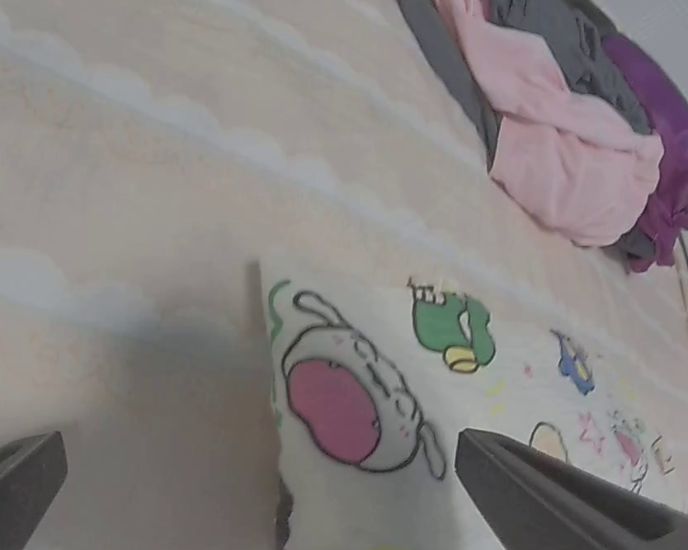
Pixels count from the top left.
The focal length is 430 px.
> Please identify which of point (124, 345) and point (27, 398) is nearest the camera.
point (27, 398)
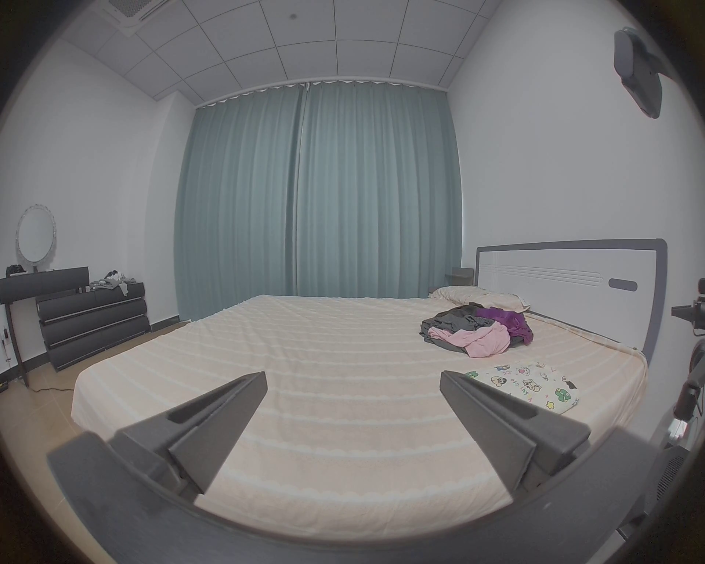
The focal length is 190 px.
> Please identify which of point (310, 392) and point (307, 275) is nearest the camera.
point (310, 392)
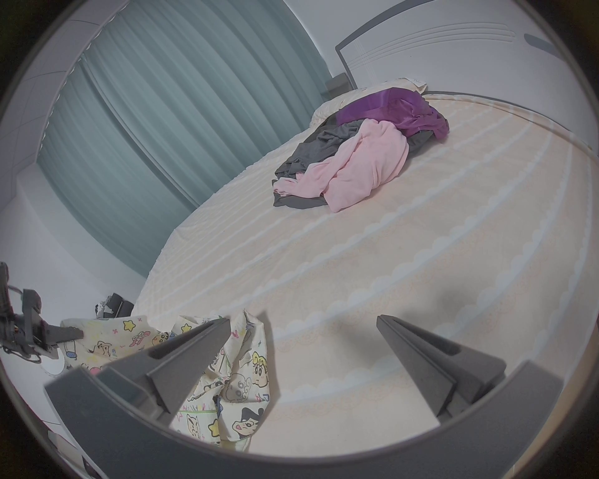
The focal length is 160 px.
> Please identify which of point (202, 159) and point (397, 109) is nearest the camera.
point (397, 109)
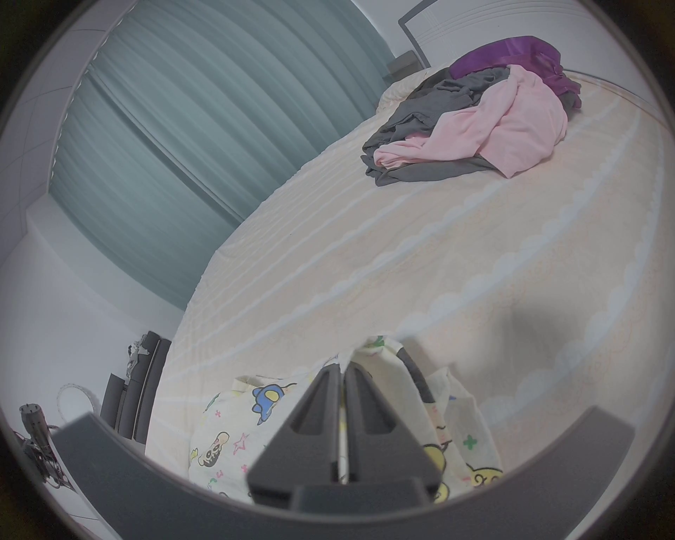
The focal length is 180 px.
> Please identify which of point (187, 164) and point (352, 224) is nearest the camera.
point (352, 224)
